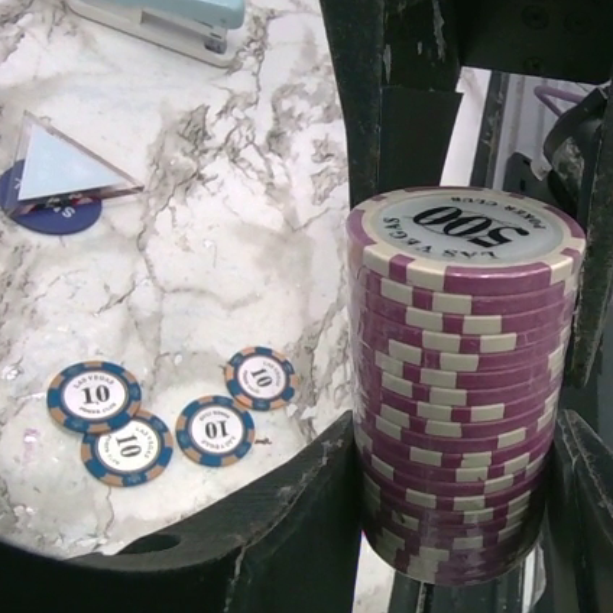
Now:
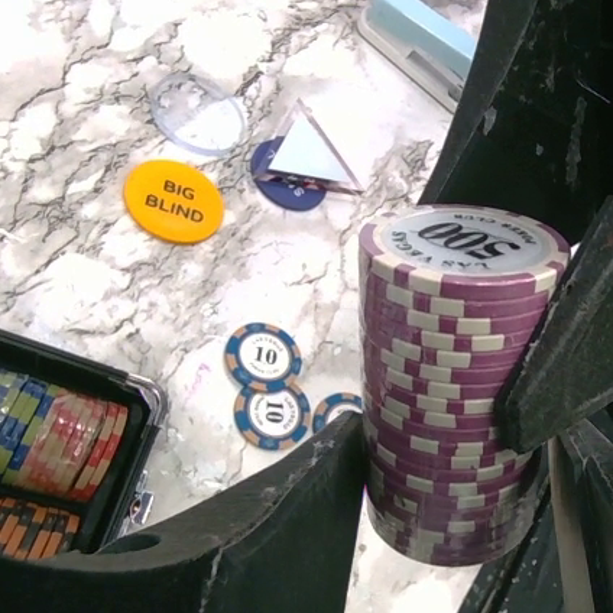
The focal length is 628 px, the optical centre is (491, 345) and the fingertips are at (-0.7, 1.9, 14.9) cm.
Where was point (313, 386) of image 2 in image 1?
[163, 404]
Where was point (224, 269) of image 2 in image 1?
[13, 324]
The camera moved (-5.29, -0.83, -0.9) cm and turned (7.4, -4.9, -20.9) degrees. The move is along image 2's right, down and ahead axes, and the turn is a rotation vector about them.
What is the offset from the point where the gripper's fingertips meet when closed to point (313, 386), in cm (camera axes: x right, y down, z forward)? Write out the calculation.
Match in image 1: (163, 404)
Lens distortion: small
With the camera's turn undone = (163, 404) rotated by (-7.4, 4.9, 20.9) degrees = (211, 373)
Parallax in x = 211 - 313 = -102 px
Pixels from centre = 211 - 491 = -280 px
Depth = (focal length × move right - pixels from centre × move ahead) / parallax = (628 × (-5.29) - (-280) × (-0.9)) / (-102) = (-3322.12 - 252) / (-102) = -3574.12 / (-102) = 35.0 cm
Right of the camera = (x - centre x) × depth / focal length = (313 - 491) × 35.0 / 628 = -9.9 cm
Down from the camera = (y - centre y) × depth / focal length = (386 - 345) × 35.0 / 628 = 2.3 cm
From the fingertips = (right, down, depth) - fingertips = (-9.9, 2.3, 35.0) - (-0.7, 1.9, 14.9) = (-9.2, 0.4, 20.1) cm
Is that point where the fingertips would close? no
